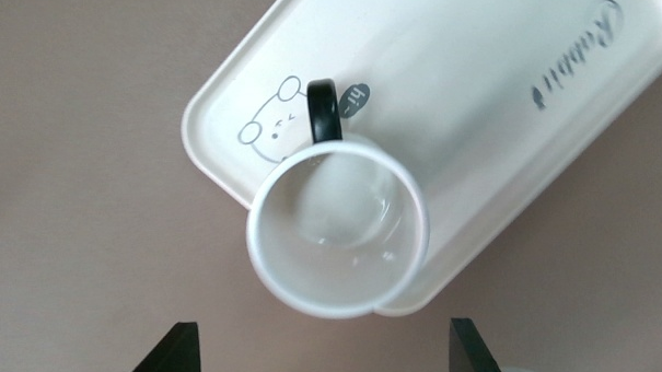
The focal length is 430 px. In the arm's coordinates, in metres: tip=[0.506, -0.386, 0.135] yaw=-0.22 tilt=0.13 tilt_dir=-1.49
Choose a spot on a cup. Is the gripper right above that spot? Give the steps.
Cup: at (337, 232)
Going straight down, the gripper lands at: (331, 212)
Gap right in the picture ≈ 0.003 m
Gap up in the picture ≈ -0.016 m
Picture right, in the arm's axes = (cos(yaw), sin(yaw)) = (cos(-0.22), sin(-0.22)) = (0.976, -0.218)
Picture up, in the arm's axes = (-sin(yaw), cos(yaw)) = (0.218, 0.976)
Move = gap right × picture right + gap up × picture up = 0.003 × (0.976, -0.218) + (-0.016) × (0.218, 0.976) = (-0.001, -0.016) m
New position = tip + move = (0.506, -0.386) + (-0.001, -0.016) = (0.505, -0.402) m
Distance to move = √((-0.001)² + (-0.016)²) = 0.016 m
Lined up (within 0.02 m)? 0.016 < 0.02, so yes
